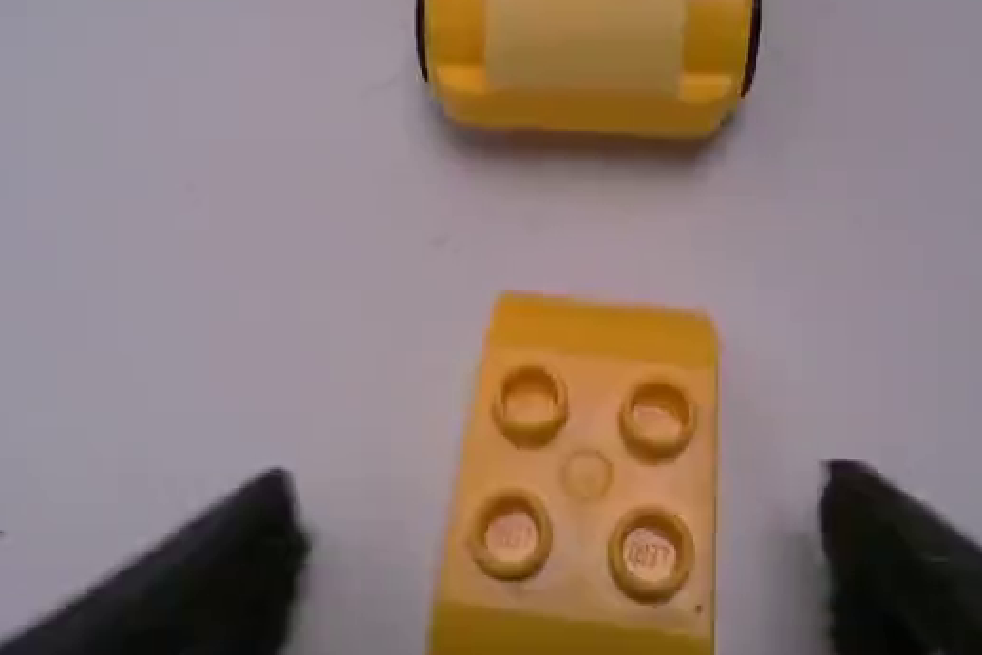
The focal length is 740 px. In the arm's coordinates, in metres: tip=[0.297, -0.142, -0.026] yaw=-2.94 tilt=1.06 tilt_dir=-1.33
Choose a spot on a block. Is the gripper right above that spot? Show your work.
Block: at (585, 479)
Going straight down, the gripper lands at: (563, 506)
Offset right in the picture ≈ 0.003 m
Offset up in the picture ≈ 0.000 m
Picture right, in the arm's axes = (cos(yaw), sin(yaw)) = (cos(-2.94), sin(-2.94)) = (-0.980, -0.200)
Picture up, in the arm's axes = (-sin(yaw), cos(yaw)) = (0.200, -0.980)
Move = offset right × picture right + offset up × picture up = 0.003 × (-0.980, -0.200) + 0.000 × (0.200, -0.980) = (-0.003, -0.001) m
New position = tip + move = (0.297, -0.142) + (-0.003, -0.001) = (0.294, -0.143) m
Distance to move = √((-0.003)² + (-0.001)²) = 0.003 m
Lined up (within 0.02 m)? 0.003 < 0.02, so yes
